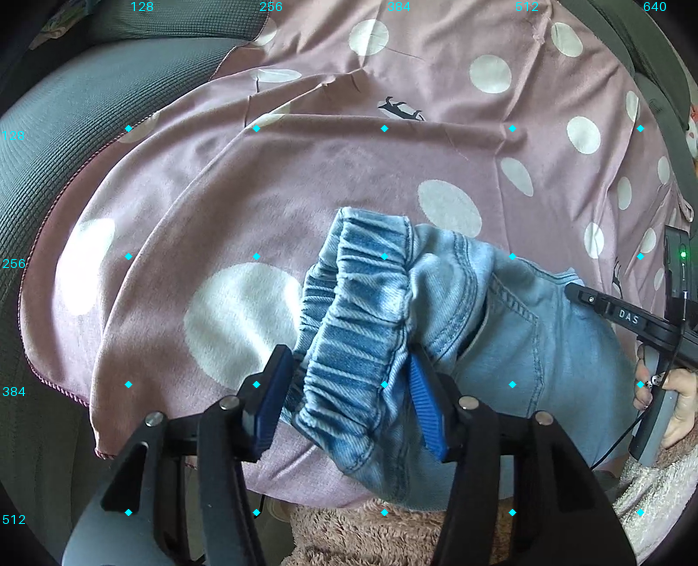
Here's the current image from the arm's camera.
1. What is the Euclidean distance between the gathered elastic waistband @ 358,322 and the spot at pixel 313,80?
26.1 centimeters.
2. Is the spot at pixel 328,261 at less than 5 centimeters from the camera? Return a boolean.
False
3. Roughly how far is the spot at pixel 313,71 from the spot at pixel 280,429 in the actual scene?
42.3 centimeters.
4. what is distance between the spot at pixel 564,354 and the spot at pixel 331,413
21.4 centimeters.
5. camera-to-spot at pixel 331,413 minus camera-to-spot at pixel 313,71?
-20.5 centimeters.
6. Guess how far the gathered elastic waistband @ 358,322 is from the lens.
10.2 centimeters.
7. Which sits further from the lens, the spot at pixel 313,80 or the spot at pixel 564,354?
The spot at pixel 313,80.
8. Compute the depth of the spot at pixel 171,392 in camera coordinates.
10.1 centimeters.
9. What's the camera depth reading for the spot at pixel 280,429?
11.7 centimeters.
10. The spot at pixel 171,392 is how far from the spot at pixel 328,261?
10.2 centimeters.
